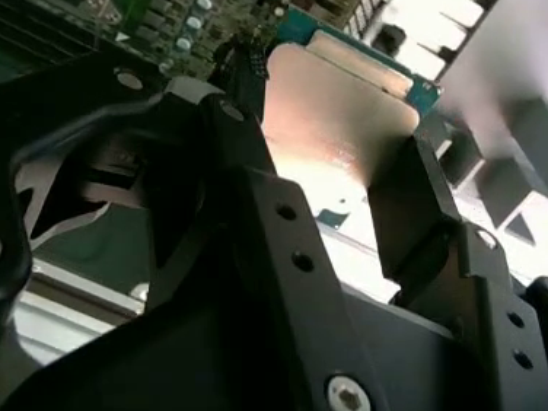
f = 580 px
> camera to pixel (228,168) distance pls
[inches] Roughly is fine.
4 inches from the camera.
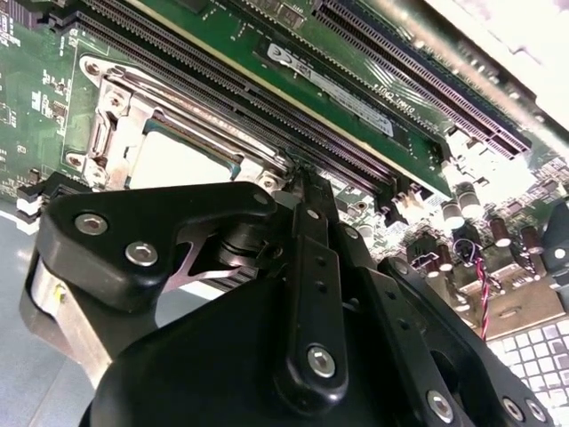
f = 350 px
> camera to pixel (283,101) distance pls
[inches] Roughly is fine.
5 inches from the camera.
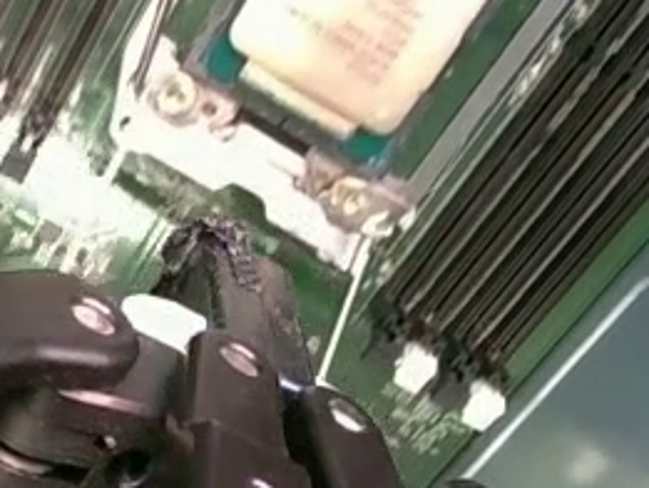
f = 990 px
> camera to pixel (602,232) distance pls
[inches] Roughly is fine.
10 inches from the camera.
